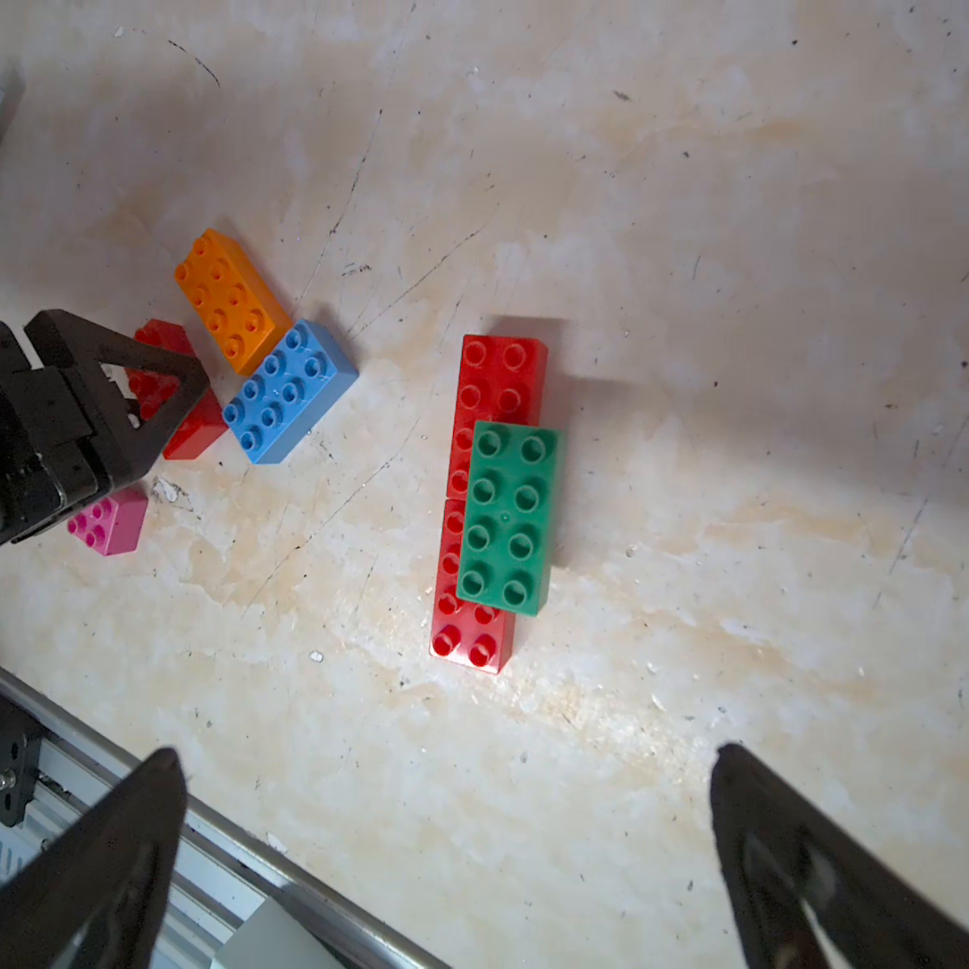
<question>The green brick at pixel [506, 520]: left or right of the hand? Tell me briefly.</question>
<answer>My answer: right.</answer>
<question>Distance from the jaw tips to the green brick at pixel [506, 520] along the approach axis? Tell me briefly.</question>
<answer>The green brick at pixel [506, 520] is 112 millimeters ahead.</answer>
